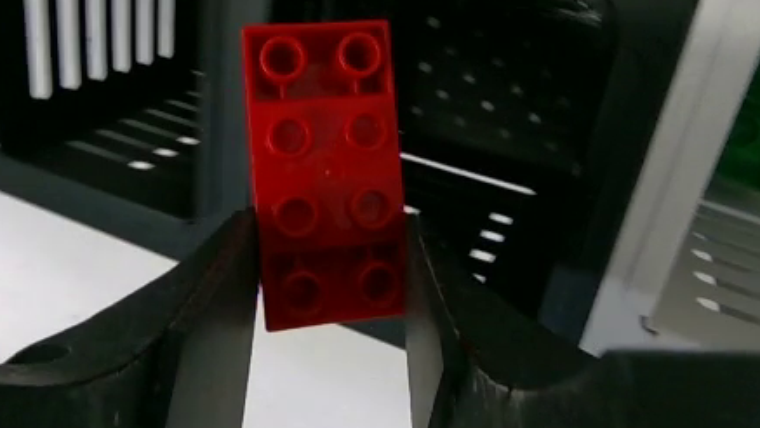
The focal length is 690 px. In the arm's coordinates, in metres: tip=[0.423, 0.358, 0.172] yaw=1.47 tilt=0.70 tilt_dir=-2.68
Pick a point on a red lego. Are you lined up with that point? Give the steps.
Red lego: at (320, 96)
Spot straight below the gripper: (331, 230)
Offset right in the image: about -0.003 m
Offset up in the image: about 0.030 m
Image right, in the arm's axes = (cos(yaw), sin(yaw)) = (cos(1.47), sin(1.47)) = (0.101, 0.995)
Image up, in the arm's axes = (-sin(yaw), cos(yaw)) = (-0.995, 0.101)
Move = offset right * image right + offset up * image up = -0.003 * (0.101, 0.995) + 0.030 * (-0.995, 0.101) = (-0.030, 0.000) m
Goal = tip + move = (0.423, 0.358) + (-0.030, 0.000) = (0.393, 0.358) m
Length of the move = sqrt((-0.030)^2 + 0.000^2) = 0.030 m
Lined up (within 0.02 m)? 0.030 >= 0.02, so no
